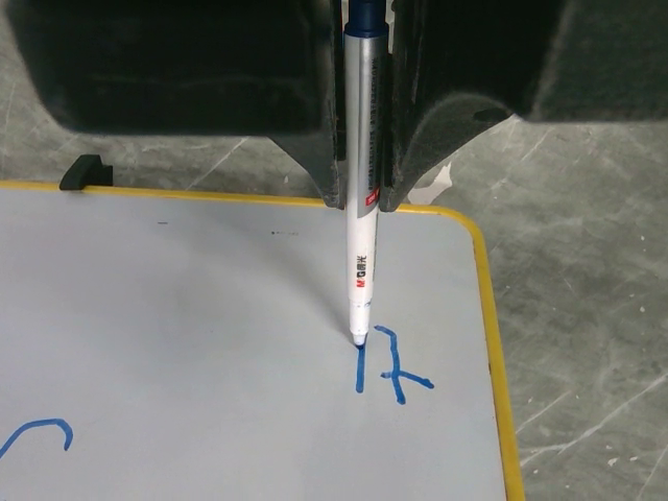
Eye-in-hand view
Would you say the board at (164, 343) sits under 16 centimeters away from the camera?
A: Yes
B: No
B
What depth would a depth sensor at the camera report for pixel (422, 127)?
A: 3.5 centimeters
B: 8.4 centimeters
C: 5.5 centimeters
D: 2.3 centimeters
B
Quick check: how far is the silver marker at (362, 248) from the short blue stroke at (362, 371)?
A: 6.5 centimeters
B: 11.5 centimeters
A
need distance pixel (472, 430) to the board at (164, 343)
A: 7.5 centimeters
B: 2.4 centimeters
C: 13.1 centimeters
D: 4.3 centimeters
C
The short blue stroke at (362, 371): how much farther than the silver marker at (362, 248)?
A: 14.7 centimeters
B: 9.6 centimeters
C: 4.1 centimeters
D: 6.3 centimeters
C
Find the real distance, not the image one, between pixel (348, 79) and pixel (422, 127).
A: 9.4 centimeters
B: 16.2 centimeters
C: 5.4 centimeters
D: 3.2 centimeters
D
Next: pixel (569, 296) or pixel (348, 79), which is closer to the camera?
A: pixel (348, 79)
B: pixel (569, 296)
A
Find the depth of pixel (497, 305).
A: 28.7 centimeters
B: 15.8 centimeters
A
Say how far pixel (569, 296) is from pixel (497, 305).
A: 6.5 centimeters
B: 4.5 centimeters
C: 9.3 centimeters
B
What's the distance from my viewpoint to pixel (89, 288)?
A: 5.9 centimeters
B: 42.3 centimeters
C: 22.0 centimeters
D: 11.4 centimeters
C
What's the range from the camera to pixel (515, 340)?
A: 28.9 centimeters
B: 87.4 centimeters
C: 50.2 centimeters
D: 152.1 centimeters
A
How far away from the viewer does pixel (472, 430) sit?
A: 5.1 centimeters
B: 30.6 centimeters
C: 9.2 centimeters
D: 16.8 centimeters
D
